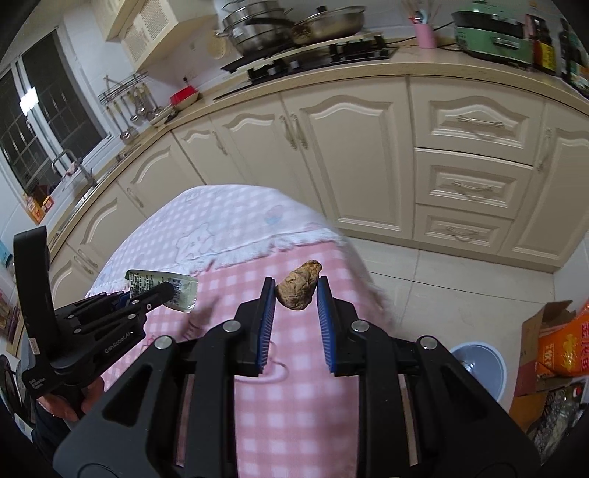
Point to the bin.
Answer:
(479,362)

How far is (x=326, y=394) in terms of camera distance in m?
0.13

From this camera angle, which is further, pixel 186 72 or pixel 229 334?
pixel 186 72

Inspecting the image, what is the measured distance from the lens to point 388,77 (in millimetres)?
460

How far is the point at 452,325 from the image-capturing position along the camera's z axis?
2.163 ft

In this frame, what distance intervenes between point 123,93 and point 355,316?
2.01m

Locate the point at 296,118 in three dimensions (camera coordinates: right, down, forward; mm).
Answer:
(1, -364, 711)

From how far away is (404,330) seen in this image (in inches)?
29.00

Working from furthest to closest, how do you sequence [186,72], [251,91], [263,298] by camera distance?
[186,72]
[251,91]
[263,298]

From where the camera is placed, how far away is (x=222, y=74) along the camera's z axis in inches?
50.33

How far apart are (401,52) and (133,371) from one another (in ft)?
3.01

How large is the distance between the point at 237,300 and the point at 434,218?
78.6 cm

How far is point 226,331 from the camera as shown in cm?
7.7

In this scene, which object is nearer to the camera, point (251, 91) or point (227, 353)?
point (227, 353)

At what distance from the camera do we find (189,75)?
1.39 meters

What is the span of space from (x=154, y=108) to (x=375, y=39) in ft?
5.49

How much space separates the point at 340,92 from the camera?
1.853 feet

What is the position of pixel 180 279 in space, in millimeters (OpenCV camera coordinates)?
(-116, 53, 201)
